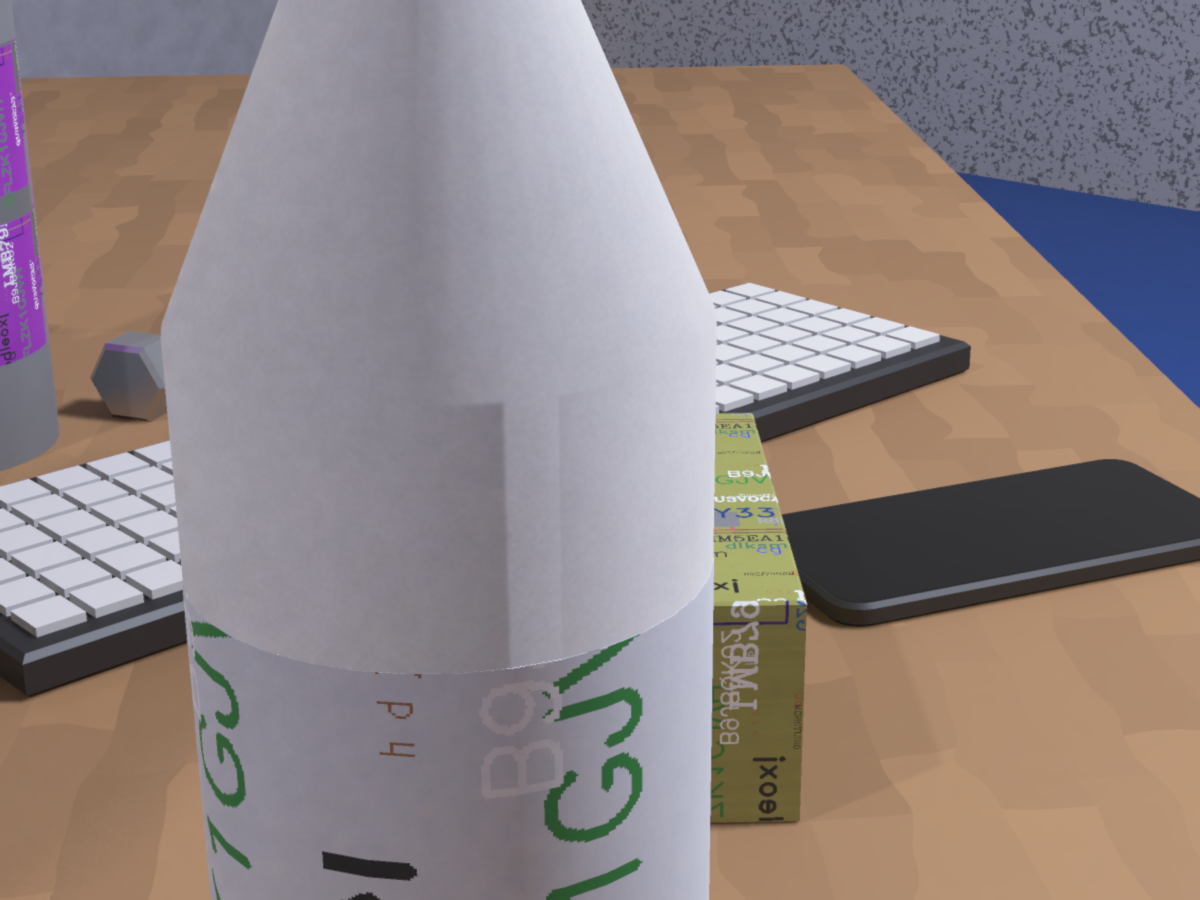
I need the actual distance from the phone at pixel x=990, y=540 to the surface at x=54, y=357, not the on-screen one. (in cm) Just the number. 43
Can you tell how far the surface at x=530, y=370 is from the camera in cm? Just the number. 24
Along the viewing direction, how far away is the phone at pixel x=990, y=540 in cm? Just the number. 64
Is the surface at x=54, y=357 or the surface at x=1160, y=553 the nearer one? surface at x=1160, y=553
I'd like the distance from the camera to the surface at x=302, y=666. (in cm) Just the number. 25
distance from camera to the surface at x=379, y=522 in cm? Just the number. 24
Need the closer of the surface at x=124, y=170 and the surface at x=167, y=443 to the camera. surface at x=167, y=443
